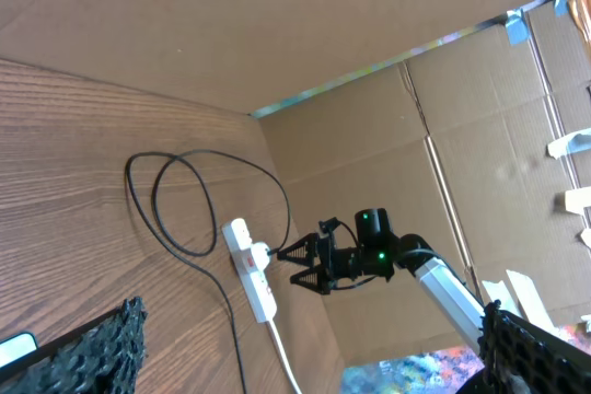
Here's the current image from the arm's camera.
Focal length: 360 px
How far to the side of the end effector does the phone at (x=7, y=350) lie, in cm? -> I'd say 25.7cm left.
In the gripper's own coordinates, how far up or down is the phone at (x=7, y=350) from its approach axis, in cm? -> 17.1cm down relative to the gripper axis.
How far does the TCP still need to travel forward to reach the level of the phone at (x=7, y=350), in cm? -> Estimated 13.6cm.
